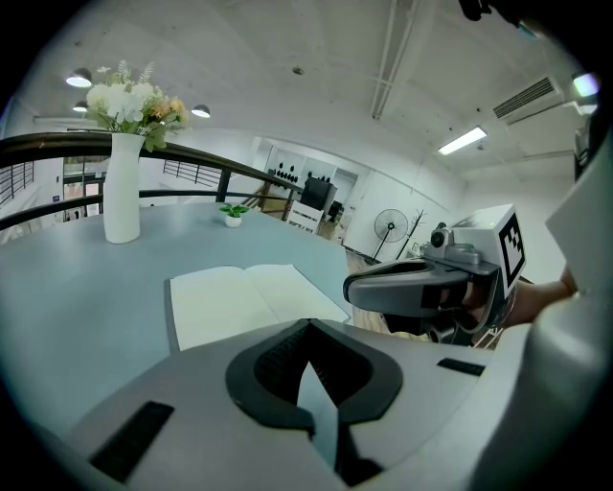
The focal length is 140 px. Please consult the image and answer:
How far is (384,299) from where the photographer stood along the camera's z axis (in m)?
0.10

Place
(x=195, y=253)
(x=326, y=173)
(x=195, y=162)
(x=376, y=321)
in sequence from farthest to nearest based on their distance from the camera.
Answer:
(x=326, y=173), (x=376, y=321), (x=195, y=162), (x=195, y=253)

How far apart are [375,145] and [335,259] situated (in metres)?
3.67

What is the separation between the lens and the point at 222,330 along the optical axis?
6.48 inches

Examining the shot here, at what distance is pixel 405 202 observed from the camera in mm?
3025

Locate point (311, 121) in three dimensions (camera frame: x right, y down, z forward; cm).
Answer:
(14.4, -316.5, 295.4)

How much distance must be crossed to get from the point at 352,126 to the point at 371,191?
1.68m

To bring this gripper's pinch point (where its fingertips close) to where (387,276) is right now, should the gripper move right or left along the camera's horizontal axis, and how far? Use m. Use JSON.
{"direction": "right", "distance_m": 0.059}

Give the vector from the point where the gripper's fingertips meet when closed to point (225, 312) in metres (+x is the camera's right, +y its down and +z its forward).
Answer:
(-0.130, 0.045, 0.082)

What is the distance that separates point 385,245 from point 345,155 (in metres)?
2.41

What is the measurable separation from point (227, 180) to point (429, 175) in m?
4.20

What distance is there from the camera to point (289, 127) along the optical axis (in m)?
3.10

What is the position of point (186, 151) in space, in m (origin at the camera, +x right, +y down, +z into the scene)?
(-0.581, -0.464, 0.506)

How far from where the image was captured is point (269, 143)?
4.27 m

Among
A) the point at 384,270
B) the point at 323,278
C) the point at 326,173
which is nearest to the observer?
the point at 384,270

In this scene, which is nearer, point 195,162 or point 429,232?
point 195,162

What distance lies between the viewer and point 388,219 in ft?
10.34

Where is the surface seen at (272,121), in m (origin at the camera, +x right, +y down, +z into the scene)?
(-0.900, -3.392, 3.115)

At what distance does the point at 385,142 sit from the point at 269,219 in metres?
3.69

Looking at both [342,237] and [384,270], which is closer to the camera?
[384,270]

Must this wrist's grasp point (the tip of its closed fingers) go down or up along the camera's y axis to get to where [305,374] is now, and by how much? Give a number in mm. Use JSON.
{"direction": "down", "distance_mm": 117}

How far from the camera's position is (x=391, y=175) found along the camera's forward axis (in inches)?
115.52

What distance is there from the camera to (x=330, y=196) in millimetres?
2043

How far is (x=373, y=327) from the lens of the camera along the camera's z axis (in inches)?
54.16

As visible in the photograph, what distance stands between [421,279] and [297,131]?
4253 millimetres

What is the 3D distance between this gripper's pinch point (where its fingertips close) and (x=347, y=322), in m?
0.21

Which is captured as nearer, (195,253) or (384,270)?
(384,270)
